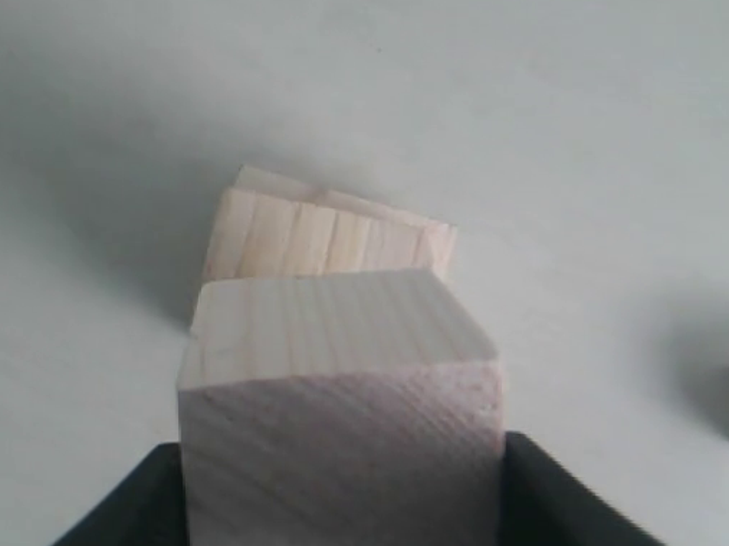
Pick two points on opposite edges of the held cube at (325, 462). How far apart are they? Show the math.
Actual size ≈ 4.7 cm
Endpoints: (185, 472), (502, 451)
Size in the image = √((502 − 185)² + (472 − 451)²) = 318 px
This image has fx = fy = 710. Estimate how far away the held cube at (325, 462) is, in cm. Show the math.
Distance from the camera = focal length × actual size / size in the image = 710 × 4.7 / 318 = 10.5 cm
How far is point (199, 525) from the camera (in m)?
0.11
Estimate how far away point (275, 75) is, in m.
0.32
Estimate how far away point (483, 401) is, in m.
0.11
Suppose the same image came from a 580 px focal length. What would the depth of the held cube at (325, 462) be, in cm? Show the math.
Distance from the camera = focal length × actual size / size in the image = 580 × 4.7 / 318 = 8.6 cm
